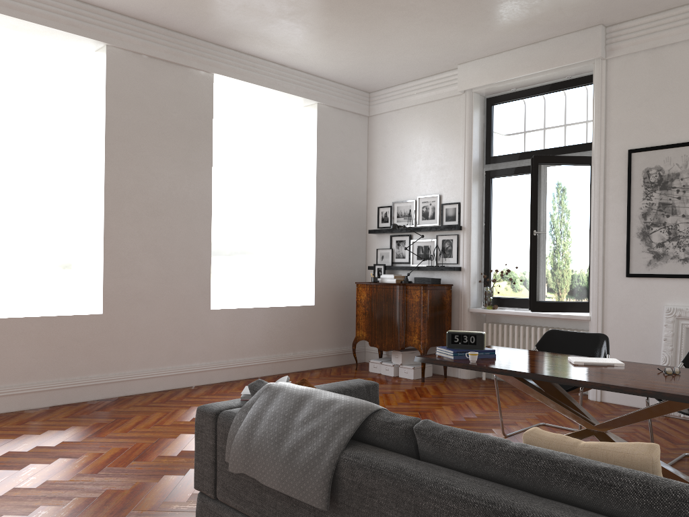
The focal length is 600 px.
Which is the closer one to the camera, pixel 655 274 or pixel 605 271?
pixel 655 274

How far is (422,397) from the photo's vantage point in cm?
646

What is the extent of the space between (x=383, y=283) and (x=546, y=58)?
3262 millimetres

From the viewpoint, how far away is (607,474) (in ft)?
5.91

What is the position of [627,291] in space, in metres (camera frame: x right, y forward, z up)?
(2.94, 6.21, -0.20)

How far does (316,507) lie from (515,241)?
18.5 ft

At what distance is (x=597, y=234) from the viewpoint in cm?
640

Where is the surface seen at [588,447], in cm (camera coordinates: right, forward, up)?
(82, 201, -59)

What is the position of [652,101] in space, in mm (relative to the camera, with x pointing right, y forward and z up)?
(3120, 6047, 1725)

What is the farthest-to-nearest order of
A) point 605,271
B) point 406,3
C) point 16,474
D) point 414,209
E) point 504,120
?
point 414,209 > point 504,120 > point 605,271 > point 406,3 > point 16,474

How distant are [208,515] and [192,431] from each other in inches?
80.5

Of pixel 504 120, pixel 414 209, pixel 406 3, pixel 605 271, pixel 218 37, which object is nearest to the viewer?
pixel 406 3

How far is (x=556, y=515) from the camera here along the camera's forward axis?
1.77 meters

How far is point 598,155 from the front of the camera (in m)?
6.41

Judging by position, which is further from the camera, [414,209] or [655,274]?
[414,209]

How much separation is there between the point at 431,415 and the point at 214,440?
3095mm

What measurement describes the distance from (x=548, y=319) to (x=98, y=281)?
5.16 metres

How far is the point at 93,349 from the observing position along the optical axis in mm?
6093

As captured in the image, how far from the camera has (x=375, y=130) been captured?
346 inches

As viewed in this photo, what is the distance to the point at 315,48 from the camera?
710cm

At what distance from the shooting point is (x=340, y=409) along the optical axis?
257cm

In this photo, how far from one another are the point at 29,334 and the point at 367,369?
167 inches
